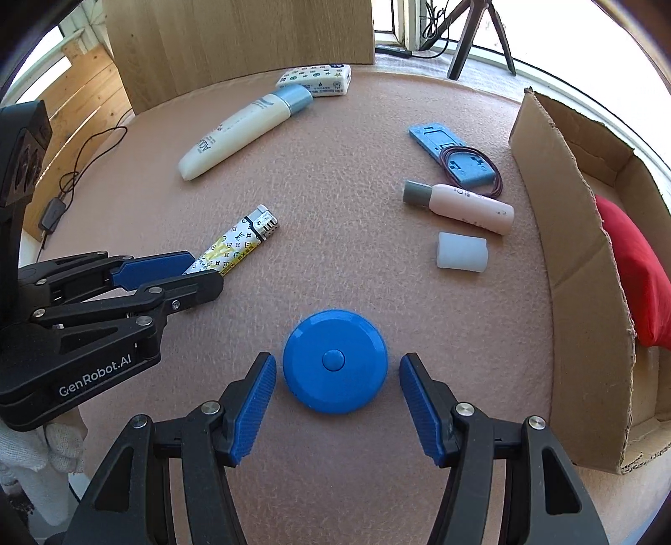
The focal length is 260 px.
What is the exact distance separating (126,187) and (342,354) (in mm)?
327

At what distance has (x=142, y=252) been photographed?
173 millimetres

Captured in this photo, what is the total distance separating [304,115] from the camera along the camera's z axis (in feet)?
0.69

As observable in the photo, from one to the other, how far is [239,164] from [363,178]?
0.11 m

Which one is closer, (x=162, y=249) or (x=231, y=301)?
(x=231, y=301)

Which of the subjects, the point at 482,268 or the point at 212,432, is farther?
the point at 482,268

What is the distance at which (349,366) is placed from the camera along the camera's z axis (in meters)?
0.11

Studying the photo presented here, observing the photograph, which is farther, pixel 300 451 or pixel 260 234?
pixel 260 234

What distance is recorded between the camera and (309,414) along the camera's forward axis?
0.383ft

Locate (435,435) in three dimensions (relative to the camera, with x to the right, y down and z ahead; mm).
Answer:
(30, 44, 66)

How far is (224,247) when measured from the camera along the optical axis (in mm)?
147

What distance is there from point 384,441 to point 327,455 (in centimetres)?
2.9

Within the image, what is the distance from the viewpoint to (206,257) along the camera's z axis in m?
0.15

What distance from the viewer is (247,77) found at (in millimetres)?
291

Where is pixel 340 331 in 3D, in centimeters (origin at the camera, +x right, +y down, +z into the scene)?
(0.1, 1.8, 11.3)

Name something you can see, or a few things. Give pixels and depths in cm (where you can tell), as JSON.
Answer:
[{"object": "cardboard box", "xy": [587, 268]}, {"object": "blue disc", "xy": [334, 361], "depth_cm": 11.0}]

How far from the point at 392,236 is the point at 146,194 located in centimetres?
24.9

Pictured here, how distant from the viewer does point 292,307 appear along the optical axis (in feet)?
0.46
